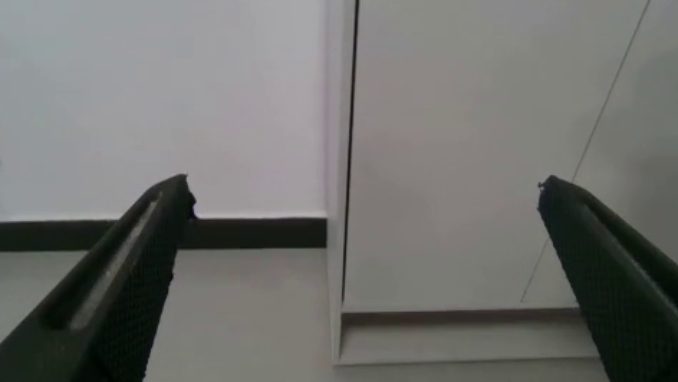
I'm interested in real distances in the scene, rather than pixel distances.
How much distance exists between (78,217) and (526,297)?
2.647 ft

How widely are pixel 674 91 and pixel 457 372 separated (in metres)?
0.510

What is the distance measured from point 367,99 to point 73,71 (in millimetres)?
517

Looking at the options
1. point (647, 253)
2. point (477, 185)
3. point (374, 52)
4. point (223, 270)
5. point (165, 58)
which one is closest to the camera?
point (647, 253)

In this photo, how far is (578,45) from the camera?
462 mm

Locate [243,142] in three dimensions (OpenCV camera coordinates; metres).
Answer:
(-0.169, -0.084, 0.815)

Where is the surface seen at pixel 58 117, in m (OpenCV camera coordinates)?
(-0.466, -0.123, 0.759)

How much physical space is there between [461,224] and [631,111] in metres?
0.221

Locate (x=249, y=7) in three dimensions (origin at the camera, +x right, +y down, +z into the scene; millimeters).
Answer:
(-134, -270, 692)

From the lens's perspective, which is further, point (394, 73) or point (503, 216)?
point (503, 216)

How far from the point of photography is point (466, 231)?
0.596 m

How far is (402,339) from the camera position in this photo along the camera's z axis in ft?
2.542

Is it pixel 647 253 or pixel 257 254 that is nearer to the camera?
pixel 647 253

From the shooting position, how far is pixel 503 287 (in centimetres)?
67.0

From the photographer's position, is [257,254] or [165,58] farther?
[257,254]

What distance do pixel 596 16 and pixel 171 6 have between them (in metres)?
0.554

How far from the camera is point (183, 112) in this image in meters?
0.774

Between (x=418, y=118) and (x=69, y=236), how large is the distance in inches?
28.86

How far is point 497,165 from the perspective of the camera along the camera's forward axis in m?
0.538

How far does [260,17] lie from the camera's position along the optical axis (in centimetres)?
70.1

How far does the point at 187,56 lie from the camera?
2.378 feet

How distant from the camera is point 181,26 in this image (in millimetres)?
699

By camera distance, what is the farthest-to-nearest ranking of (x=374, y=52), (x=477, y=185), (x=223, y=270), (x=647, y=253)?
(x=223, y=270) > (x=477, y=185) > (x=374, y=52) > (x=647, y=253)
